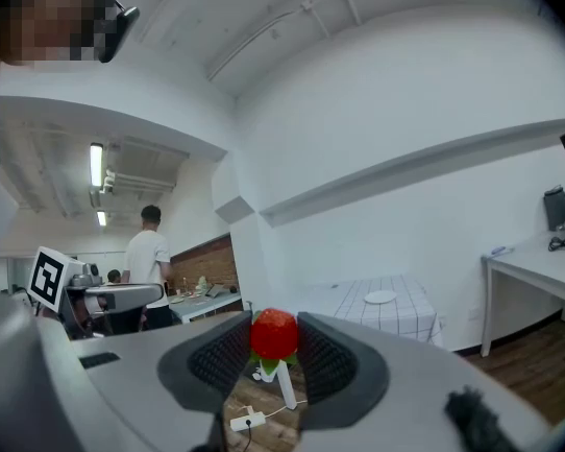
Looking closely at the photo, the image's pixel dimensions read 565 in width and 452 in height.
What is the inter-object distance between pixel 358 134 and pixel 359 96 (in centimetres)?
34.1

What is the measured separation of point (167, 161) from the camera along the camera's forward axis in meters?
2.424

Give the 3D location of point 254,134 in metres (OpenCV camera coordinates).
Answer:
(-0.269, -0.921, 1.439)

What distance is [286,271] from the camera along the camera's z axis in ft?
4.477

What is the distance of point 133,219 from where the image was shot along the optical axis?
3.738 m

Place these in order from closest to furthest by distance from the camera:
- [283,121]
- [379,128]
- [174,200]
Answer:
[379,128]
[283,121]
[174,200]

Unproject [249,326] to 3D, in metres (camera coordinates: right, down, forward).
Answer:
(-0.022, 0.069, 0.095)

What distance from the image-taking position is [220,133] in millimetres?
1412

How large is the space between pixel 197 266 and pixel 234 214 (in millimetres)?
1415

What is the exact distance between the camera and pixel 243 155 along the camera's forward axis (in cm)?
143.7

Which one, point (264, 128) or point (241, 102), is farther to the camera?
point (241, 102)

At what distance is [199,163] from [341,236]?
2204 millimetres

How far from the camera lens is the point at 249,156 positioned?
145.4 cm

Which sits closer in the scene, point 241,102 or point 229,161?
point 229,161

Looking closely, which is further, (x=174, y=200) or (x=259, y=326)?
(x=174, y=200)

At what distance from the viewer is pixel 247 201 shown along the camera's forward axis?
4.267 ft

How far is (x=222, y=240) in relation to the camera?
1908 millimetres

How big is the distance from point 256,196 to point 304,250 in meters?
0.624

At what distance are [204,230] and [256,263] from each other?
1.042 m

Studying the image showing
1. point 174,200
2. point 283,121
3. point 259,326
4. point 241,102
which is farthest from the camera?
point 174,200

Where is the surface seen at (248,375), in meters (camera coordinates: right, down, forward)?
(-0.283, 1.288, 1.015)

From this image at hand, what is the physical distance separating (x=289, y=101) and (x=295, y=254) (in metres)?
1.391

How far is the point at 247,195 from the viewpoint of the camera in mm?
1320
